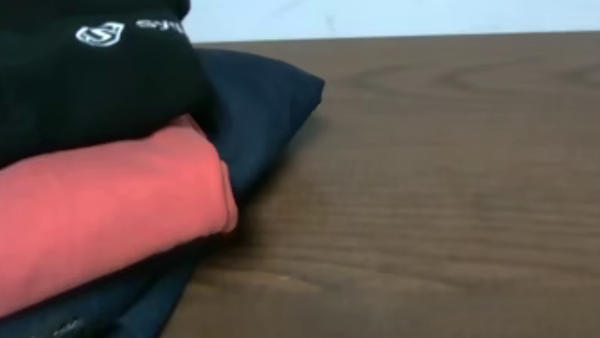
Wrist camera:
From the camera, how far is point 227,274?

35.0 centimeters.

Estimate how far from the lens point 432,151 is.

42.7 centimeters.

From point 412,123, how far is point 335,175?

9.0 centimeters.

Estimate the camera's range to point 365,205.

38.5 centimeters.

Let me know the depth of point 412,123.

46.3 centimeters.

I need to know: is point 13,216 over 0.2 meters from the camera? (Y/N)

Y.

